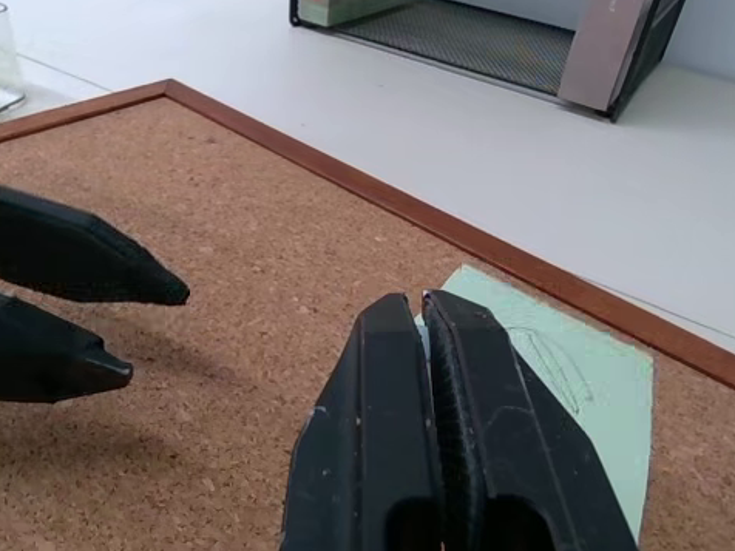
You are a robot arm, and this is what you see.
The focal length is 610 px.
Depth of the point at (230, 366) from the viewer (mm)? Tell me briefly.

The camera is 201 millimeters from the point at (230, 366).

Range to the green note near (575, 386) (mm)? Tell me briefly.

It's roughly 211 millimeters from the lens.

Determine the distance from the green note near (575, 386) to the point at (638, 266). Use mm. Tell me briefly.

About 113 millimeters.

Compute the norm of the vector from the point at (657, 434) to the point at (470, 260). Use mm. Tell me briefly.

About 100 millimeters, straight-line.

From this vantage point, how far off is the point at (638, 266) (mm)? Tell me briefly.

Somewhere near 297 millimeters.

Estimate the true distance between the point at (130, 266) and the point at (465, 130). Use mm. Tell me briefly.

It comes to 282 millimeters.

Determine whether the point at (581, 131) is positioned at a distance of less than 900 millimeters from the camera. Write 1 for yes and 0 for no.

1

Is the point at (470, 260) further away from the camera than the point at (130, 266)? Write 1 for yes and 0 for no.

1

